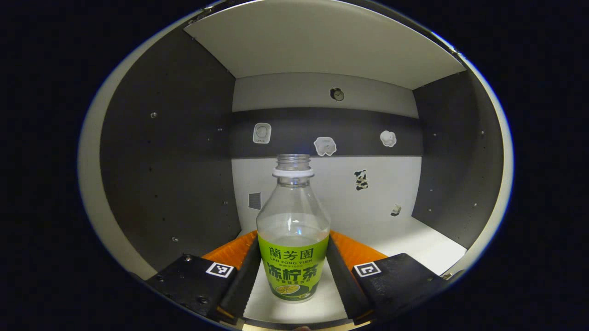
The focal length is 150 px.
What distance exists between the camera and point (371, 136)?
280 millimetres

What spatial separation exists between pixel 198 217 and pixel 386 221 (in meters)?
0.413

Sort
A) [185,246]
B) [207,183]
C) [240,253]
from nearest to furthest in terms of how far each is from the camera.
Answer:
[240,253], [185,246], [207,183]

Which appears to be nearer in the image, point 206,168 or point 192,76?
point 192,76

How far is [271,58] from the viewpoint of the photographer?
208 millimetres

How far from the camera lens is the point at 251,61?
21.2cm

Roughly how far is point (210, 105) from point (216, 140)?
7.3cm

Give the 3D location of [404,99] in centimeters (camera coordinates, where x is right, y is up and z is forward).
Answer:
(29.3, 20.6, 26.8)

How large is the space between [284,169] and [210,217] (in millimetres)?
177

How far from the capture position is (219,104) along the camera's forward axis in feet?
0.734

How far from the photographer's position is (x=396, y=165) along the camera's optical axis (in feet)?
0.943

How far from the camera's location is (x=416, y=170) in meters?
0.289

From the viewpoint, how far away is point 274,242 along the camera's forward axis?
0.096 meters

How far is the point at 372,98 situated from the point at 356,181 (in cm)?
22.5

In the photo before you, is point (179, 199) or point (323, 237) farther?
point (179, 199)

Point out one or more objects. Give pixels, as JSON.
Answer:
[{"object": "clear bottle", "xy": [293, 239]}]

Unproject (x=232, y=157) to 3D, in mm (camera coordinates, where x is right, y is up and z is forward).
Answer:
(-128, 24, 285)

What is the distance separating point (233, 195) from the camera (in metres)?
0.292
